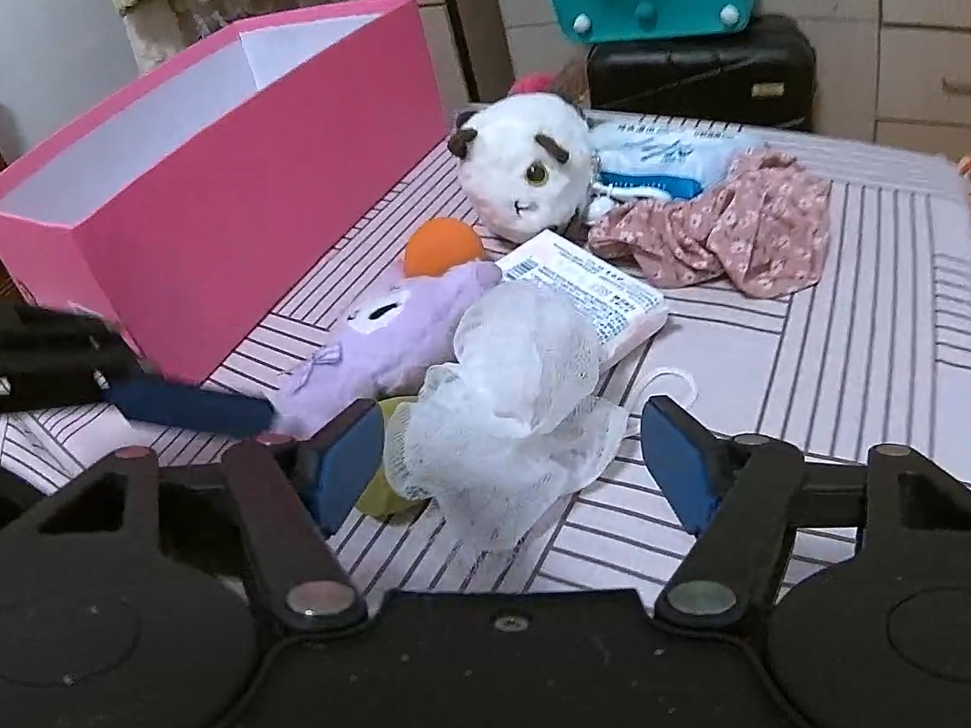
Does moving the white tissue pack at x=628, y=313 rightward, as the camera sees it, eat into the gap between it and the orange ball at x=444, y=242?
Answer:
no
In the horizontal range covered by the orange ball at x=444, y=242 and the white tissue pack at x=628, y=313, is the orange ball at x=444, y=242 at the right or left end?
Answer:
left
